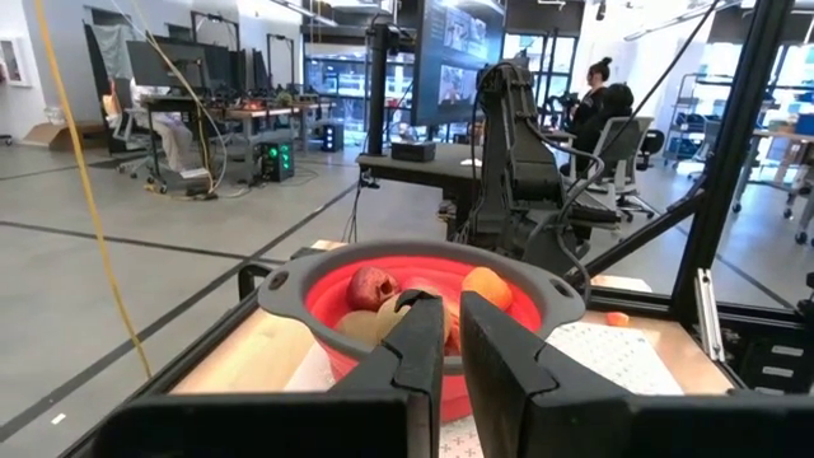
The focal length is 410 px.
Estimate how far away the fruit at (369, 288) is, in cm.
32.8
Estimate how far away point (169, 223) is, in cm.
339.7
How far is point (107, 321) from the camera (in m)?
2.034
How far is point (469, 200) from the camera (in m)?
1.127
